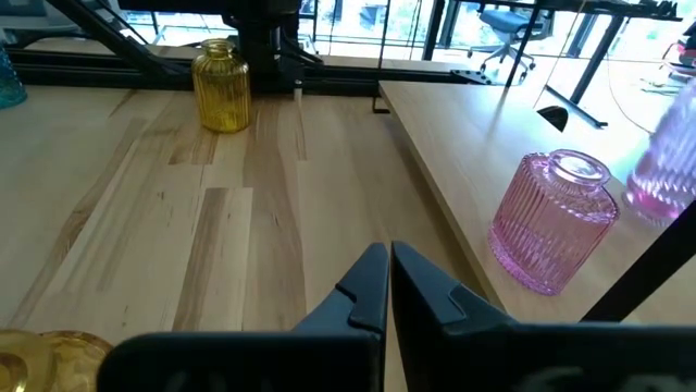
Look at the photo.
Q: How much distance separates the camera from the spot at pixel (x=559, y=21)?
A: 319.5 cm
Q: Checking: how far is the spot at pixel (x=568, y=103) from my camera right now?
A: 289.2 cm
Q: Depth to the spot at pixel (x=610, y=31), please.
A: 261.2 cm
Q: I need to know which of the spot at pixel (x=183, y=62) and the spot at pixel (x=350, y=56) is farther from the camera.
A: the spot at pixel (x=350, y=56)
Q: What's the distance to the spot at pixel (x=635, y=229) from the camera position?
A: 29.2 cm
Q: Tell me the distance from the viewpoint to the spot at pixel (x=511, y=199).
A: 23.9 cm
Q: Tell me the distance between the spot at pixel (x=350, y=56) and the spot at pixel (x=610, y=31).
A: 289.5 cm
